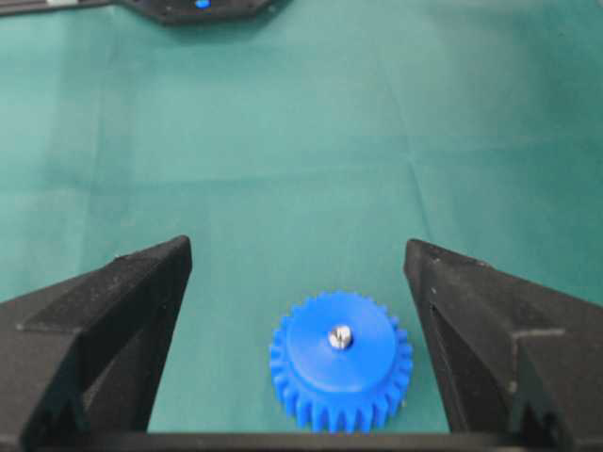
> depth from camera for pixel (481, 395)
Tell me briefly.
Somewhere near 0.121 m.
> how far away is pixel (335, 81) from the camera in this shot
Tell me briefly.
0.518 m.
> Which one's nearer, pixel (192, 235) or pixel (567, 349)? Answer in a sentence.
Pixel (567, 349) is in front.
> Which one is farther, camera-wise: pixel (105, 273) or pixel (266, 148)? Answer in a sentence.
It's pixel (266, 148).
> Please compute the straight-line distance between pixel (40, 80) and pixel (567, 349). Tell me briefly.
Around 0.529 m.
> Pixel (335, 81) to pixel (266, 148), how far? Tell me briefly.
Roughly 0.095 m in a straight line.
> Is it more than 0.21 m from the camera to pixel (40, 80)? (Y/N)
Y.
